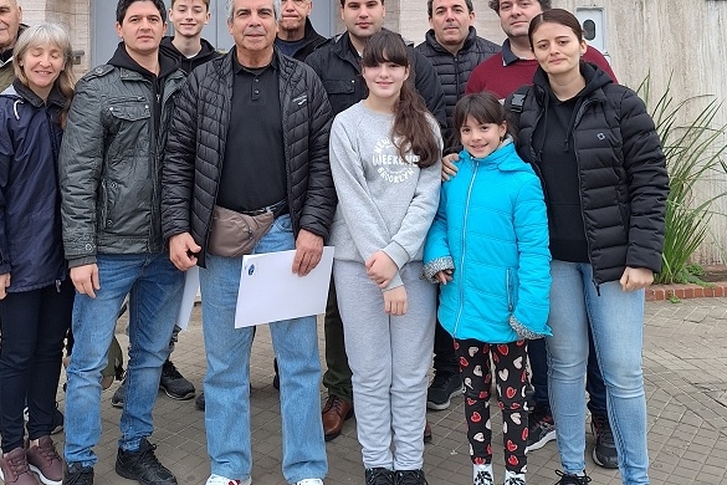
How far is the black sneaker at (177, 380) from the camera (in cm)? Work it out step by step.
Edge pixels: (163, 364), (193, 398)
Real size across the line of sight ≈ 25.4 cm
Size in pixels = √((193 - 163)² + (398 - 364)²) = 45 px
Focal length ≈ 840 px
Distance = focal length × real size / size in pixels = 840 × 25.4 / 45 = 474.1 cm
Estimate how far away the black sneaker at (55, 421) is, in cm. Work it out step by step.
Edge pixels: (23, 419), (64, 419)
Real size across the line of sight ≈ 20.3 cm
Size in pixels = 64 - 23 = 41 px
Distance = focal length × real size / size in pixels = 840 × 20.3 / 41 = 415.9 cm
